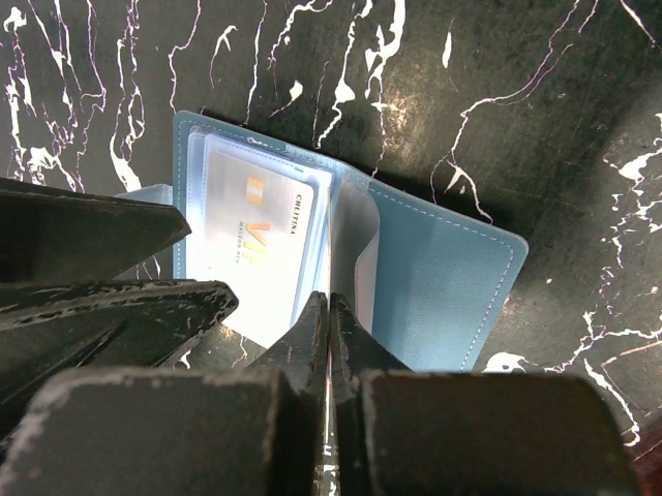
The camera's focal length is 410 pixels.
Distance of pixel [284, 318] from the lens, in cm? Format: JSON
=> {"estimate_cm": 19.7}
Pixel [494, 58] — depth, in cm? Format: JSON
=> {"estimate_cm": 12.5}
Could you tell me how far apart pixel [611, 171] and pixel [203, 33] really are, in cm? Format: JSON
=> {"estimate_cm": 16.2}
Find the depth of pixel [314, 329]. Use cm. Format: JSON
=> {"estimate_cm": 10.7}
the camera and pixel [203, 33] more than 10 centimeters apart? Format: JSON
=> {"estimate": true}
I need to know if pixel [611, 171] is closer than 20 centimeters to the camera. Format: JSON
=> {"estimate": true}
